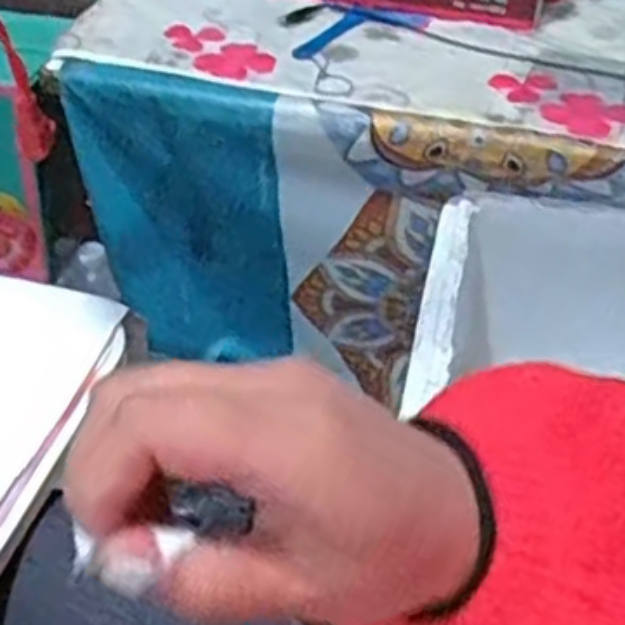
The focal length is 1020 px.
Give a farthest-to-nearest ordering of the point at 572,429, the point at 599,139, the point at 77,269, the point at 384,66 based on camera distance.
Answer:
the point at 77,269
the point at 384,66
the point at 599,139
the point at 572,429

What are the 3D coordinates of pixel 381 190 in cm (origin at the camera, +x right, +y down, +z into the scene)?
(5.4, -9.8, 82.4)

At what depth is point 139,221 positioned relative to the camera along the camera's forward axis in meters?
0.88

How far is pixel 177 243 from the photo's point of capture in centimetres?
89.9

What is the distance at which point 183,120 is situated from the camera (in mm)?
801

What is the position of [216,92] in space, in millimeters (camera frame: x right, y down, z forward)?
(-75, -170, 786)

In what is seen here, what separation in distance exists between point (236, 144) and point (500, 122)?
0.670 ft

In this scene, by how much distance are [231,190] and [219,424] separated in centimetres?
61.6

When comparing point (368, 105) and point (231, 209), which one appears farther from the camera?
point (231, 209)

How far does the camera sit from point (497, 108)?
0.77 metres

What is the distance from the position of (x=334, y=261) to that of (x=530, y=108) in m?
0.21

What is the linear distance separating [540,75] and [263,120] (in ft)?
0.72

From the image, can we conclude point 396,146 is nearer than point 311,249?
Yes

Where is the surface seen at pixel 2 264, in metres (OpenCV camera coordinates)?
(-0.324, -0.050, 1.048)

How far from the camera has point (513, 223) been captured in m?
0.81

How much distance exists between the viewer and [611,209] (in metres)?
0.79

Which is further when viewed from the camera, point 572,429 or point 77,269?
point 77,269

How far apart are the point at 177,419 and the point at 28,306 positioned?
15.22 inches

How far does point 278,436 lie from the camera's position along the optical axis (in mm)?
252

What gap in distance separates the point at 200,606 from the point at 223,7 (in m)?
0.74

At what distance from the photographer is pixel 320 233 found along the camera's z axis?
0.88 meters

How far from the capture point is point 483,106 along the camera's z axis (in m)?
0.78

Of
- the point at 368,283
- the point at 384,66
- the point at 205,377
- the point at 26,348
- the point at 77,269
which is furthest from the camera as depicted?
the point at 77,269
